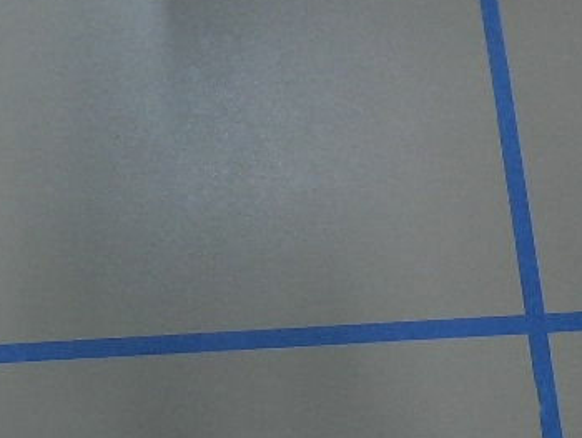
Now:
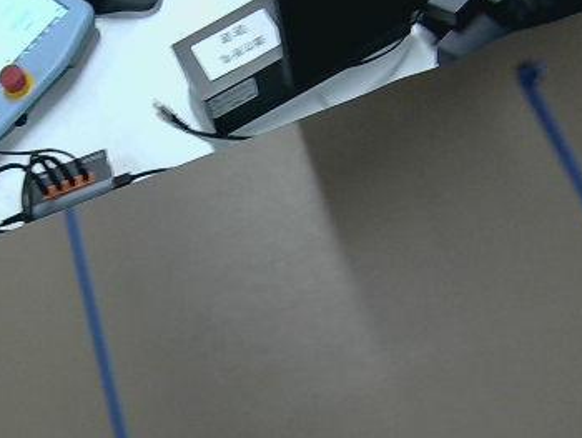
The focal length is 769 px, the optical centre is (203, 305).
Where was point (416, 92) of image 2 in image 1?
out of view
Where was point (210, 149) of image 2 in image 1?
out of view
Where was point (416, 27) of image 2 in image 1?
out of view
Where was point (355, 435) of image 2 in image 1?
[100, 125]
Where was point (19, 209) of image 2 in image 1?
out of view
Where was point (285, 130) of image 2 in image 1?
out of view
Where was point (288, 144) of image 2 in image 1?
out of view
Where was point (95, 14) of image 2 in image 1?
out of view
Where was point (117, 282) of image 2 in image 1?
out of view
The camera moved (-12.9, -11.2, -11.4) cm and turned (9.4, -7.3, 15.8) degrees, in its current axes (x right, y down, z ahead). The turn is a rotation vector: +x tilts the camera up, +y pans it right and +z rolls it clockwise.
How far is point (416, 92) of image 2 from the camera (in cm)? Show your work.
Same point in image 1: out of view, so can't triangulate
Depth by eye ≈ 64.2 cm
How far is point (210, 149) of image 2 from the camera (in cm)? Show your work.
Same point in image 1: out of view, so can't triangulate
Depth by eye ≈ 78.7 cm
